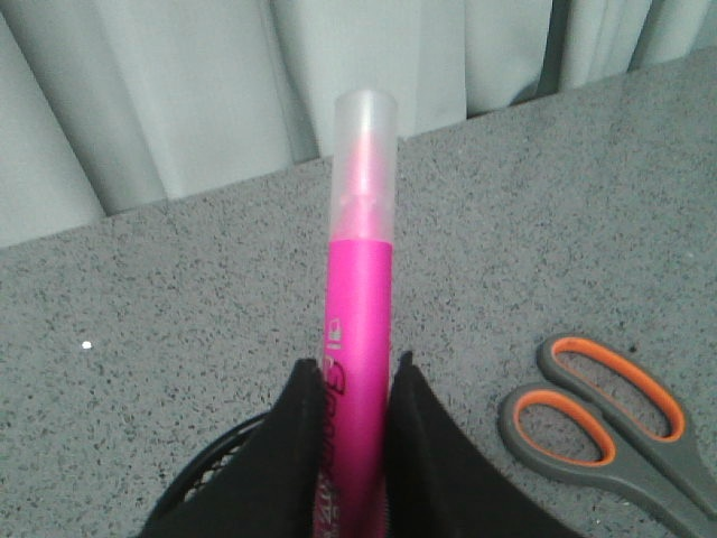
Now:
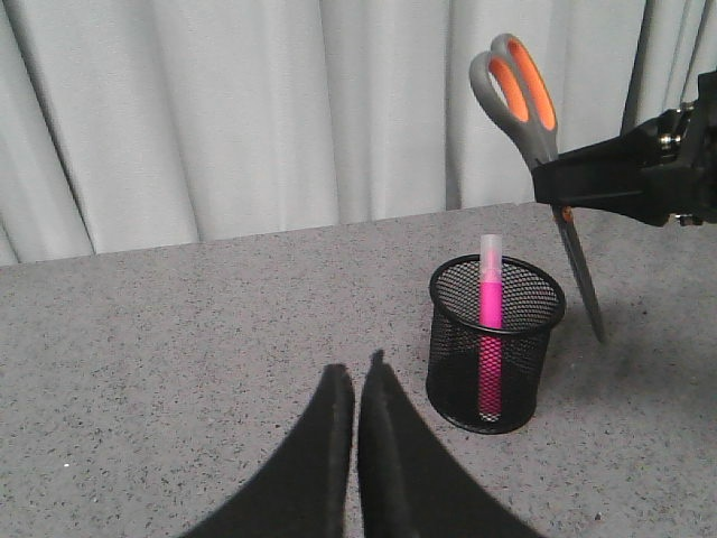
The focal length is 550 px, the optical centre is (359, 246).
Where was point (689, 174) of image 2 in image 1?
moved
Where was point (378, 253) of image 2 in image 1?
[161, 280]
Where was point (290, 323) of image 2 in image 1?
out of view
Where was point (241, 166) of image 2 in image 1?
out of view
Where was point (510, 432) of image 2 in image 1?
out of view
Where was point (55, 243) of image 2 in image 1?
out of view
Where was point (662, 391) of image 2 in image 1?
out of view
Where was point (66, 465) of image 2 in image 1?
out of view
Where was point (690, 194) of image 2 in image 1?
moved
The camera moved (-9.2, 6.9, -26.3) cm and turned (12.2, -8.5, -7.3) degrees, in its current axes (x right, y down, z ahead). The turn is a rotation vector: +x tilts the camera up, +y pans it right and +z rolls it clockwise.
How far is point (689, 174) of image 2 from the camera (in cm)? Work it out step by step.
Match in image 1: it moved, so can't triangulate
Depth ≈ 24.9 cm
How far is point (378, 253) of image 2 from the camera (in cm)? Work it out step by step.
Match in image 1: (161, 280)
Lens distortion: small
With the camera's turn undone = (161, 280) rotated by (-12.2, 8.5, 7.3) degrees = (234, 376)
Disparity in x = 234 - 378 = -144 px
Pixels from centre = 234 - 359 = -125 px
Depth = (focal length × move right - pixels from centre × move ahead) / disparity = (550 × (-9.2) - (-125) × (-26.3)) / (-144) = (-5060 - 3287.5) / (-144) = -8347.5 / (-144) = 58.0 cm
